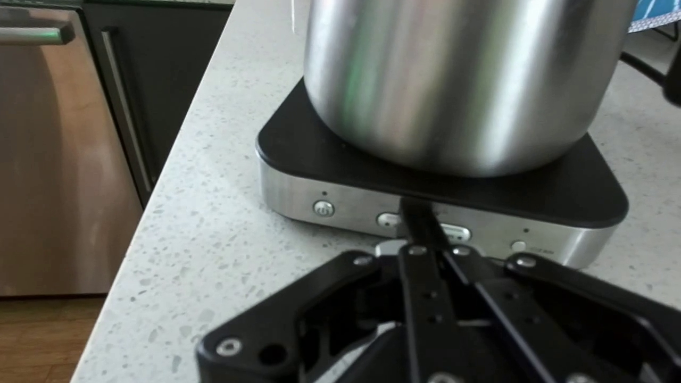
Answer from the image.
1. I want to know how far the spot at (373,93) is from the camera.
16.5 cm
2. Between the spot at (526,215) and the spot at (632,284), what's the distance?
7.4 cm
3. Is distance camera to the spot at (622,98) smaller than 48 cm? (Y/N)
Y
